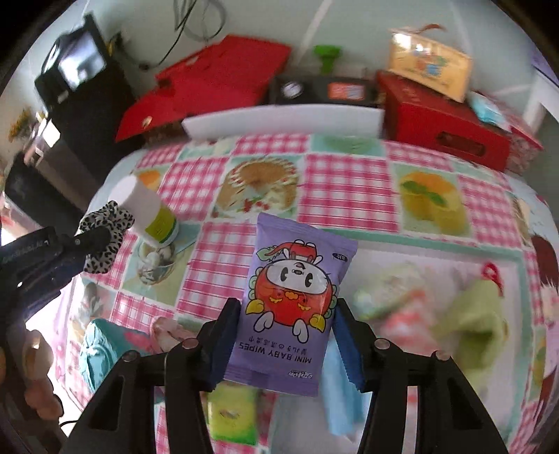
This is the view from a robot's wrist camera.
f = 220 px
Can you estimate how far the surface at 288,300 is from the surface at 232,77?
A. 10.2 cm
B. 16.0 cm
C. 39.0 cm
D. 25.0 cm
C.
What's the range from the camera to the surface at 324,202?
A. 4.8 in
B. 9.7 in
B.
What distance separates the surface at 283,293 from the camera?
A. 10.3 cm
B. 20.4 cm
A.
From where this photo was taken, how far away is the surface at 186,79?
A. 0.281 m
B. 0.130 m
A.
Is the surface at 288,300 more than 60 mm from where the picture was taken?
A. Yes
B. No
A.
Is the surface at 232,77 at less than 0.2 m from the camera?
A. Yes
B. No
B.
